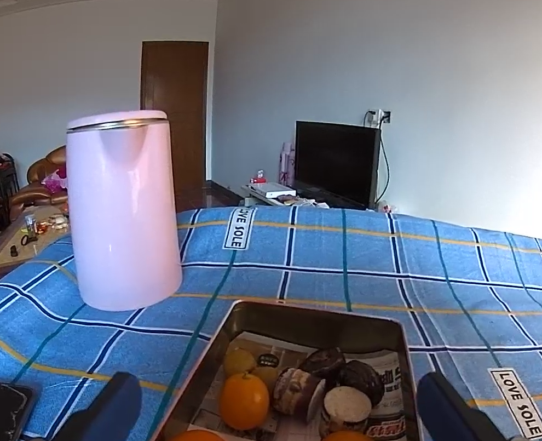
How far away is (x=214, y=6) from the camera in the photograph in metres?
3.93

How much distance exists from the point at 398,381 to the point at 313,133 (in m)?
2.00

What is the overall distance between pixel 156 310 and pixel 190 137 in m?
4.33

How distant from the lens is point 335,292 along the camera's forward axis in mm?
397

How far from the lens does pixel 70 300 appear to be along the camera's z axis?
350mm

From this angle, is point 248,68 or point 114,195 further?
point 248,68

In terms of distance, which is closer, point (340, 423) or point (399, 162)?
point (340, 423)

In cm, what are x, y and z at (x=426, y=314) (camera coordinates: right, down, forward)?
(18.3, 10.5, 35.1)

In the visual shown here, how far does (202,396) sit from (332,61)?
7.630 ft

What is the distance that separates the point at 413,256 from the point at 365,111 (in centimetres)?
166.1

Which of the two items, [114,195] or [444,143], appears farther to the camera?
[444,143]

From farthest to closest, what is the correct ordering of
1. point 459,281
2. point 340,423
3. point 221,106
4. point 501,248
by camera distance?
point 221,106 > point 501,248 > point 459,281 > point 340,423

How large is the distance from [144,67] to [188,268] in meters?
4.21

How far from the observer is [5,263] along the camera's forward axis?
121.8 centimetres

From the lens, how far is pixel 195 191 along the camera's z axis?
14.468 feet

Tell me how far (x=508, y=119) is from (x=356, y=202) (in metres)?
0.95

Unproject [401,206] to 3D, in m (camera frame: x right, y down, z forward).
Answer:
(0.711, -0.096, 1.743)

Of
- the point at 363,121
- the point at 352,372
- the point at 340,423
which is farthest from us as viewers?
the point at 363,121

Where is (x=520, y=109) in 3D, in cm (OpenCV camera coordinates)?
(101.9, -51.8, 105.9)

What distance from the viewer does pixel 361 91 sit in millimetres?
1917

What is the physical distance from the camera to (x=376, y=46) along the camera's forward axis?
1.74 meters

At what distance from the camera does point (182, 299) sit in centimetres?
37.2

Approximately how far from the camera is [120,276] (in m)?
0.34
